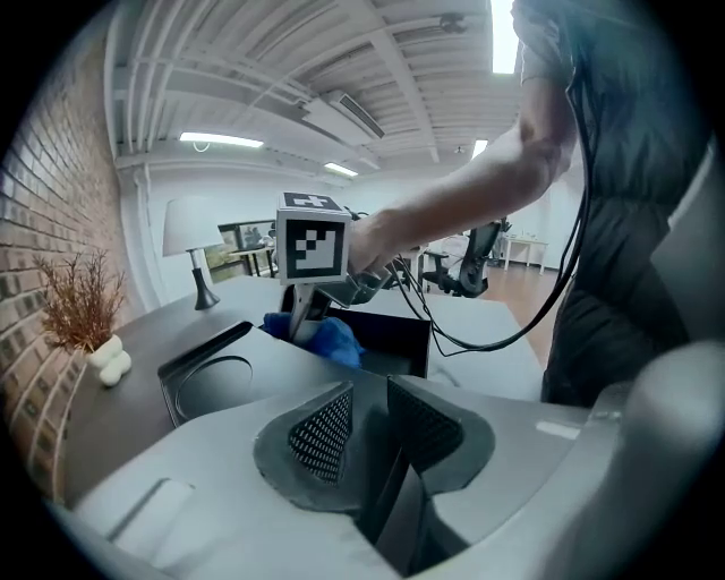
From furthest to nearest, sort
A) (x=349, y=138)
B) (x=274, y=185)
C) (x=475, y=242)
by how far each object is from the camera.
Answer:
(x=274, y=185) → (x=349, y=138) → (x=475, y=242)

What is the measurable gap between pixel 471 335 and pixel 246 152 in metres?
4.123

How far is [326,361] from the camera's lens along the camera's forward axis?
166mm

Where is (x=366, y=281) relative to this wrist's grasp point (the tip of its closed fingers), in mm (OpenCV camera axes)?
(-9, -66, 111)

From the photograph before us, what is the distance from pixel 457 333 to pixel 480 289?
1.250m

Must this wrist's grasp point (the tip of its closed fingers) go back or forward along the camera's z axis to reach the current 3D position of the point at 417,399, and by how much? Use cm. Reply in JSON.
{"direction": "back", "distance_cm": 3.2}

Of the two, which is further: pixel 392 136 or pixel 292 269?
pixel 392 136

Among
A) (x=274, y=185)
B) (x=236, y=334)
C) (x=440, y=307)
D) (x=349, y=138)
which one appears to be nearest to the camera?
(x=236, y=334)

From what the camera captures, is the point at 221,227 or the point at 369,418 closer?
the point at 369,418

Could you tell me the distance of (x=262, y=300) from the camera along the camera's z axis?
19.78 inches

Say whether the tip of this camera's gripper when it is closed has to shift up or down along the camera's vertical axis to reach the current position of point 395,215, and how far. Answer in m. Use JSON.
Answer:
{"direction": "up", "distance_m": 0.137}

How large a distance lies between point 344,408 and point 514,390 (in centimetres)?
22.9

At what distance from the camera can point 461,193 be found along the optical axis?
0.490ft

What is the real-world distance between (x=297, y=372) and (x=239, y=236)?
13.927ft

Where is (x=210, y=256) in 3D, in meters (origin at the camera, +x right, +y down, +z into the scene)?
(-3.111, -0.693, 2.663)

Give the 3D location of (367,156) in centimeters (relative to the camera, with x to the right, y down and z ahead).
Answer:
(1.4, -334.3, 360.6)

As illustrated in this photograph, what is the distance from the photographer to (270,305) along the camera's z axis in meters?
0.470

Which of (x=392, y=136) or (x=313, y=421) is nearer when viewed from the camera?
(x=313, y=421)

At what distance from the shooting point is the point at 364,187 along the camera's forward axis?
4468 mm

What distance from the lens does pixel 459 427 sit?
0.052 m

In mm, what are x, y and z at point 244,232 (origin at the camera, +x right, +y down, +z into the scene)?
(-2713, -1299, 3203)

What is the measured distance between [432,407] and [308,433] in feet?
0.194

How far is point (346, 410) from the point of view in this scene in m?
0.095

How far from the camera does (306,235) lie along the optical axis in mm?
131

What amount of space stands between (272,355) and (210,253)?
3987mm

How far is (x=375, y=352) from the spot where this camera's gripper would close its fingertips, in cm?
16.0

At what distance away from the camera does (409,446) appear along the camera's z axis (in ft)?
0.270
